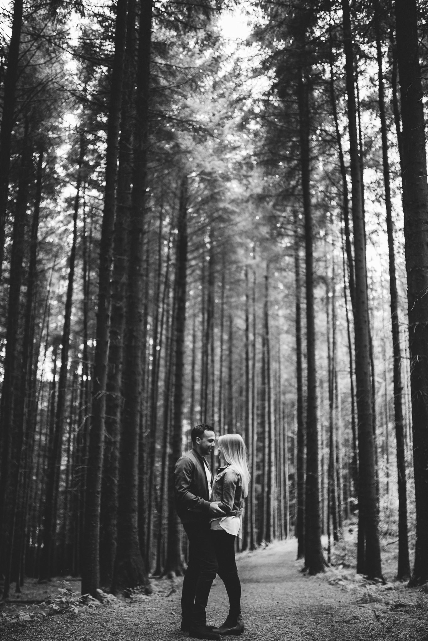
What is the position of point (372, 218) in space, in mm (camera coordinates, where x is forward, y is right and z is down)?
(11367, 3955, -2549)

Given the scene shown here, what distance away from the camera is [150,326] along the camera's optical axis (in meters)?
19.6

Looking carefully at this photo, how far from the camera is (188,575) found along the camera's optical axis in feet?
14.1

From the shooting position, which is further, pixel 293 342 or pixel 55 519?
pixel 293 342

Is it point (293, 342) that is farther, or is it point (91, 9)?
point (293, 342)

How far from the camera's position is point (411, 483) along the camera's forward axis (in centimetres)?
1385

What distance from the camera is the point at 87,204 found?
11.7 metres

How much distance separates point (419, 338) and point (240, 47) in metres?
7.10

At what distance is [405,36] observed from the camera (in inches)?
225

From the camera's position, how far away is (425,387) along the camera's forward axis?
5.46 metres

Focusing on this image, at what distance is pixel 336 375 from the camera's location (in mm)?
17109

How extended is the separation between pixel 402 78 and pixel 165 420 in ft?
40.1

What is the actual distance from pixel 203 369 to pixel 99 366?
11.1m

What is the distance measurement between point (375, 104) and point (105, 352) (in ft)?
24.8

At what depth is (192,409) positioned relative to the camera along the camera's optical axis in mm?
21219

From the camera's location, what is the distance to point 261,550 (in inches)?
776

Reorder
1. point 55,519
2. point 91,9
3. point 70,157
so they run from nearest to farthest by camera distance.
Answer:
point 91,9
point 70,157
point 55,519

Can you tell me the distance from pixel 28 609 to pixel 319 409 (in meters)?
19.9

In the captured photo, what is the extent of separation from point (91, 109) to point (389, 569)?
43.8 ft

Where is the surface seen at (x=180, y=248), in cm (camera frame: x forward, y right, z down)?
(1295, -94, -206)

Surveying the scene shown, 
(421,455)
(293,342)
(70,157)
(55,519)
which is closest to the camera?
(421,455)

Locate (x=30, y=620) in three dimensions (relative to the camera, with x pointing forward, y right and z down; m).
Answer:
(5.11, -2.07, 3.37)
